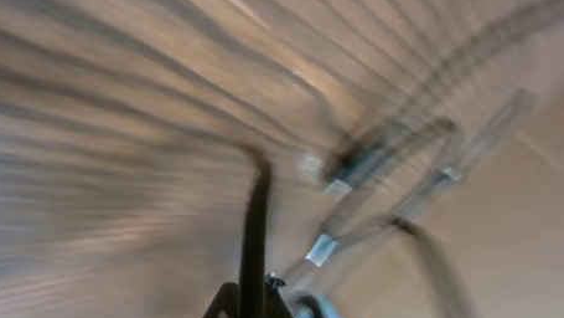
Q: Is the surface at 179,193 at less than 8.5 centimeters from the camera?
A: no
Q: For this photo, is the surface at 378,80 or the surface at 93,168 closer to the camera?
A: the surface at 93,168
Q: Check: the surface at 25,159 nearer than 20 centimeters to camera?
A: yes
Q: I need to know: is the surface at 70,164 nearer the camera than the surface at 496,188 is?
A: yes
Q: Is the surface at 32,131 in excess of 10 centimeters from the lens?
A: no
